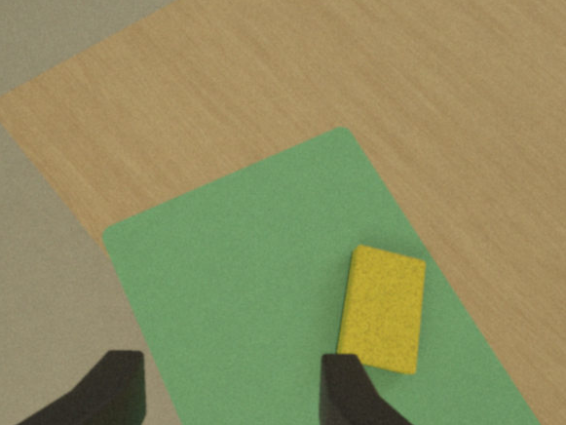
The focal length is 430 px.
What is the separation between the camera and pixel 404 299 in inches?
16.65

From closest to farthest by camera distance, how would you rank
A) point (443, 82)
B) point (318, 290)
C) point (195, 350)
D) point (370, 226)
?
point (195, 350) → point (318, 290) → point (370, 226) → point (443, 82)

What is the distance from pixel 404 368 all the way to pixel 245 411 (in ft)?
0.498

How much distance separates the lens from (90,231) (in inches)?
17.02

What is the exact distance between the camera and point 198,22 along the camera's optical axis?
0.538 metres

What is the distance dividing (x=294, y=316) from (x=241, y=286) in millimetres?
61

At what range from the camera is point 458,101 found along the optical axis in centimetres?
54.9

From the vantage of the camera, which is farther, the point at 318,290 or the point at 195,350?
the point at 318,290

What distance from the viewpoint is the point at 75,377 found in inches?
44.92

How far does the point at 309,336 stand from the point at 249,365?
6.3 cm

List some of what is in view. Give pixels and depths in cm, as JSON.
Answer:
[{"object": "sponge", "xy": [382, 309], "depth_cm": 41.7}]

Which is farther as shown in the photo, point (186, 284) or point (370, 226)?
point (370, 226)

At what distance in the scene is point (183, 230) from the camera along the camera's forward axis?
1.457 ft

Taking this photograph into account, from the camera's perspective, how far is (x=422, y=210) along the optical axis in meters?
0.490

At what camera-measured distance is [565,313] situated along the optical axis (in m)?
0.470

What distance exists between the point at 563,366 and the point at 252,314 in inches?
12.83

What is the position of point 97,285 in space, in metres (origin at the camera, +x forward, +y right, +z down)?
(1.227, -0.528, 0.207)

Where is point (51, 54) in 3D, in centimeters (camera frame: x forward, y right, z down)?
(146.1, -79.3, -54.1)
